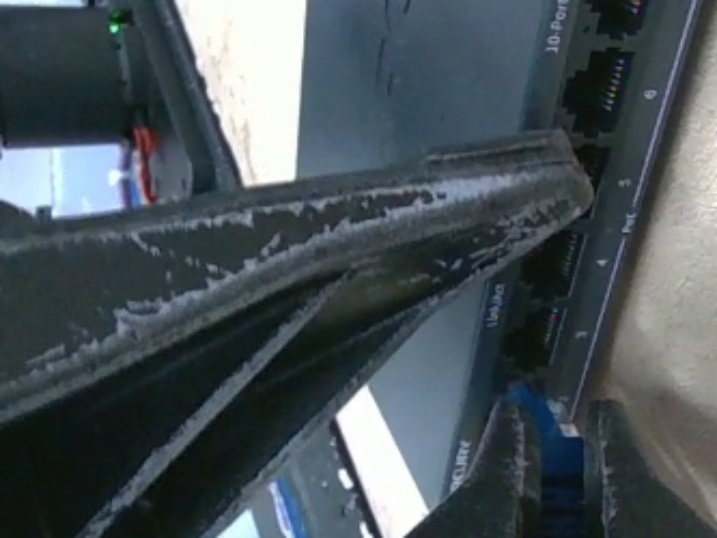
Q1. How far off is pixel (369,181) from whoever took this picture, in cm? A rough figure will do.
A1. Approximately 11 centimetres.

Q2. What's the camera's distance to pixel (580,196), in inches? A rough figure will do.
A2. The depth is 5 inches.

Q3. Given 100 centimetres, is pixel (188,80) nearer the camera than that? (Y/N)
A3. Y.

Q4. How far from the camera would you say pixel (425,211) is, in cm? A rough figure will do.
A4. I'd estimate 11 centimetres.

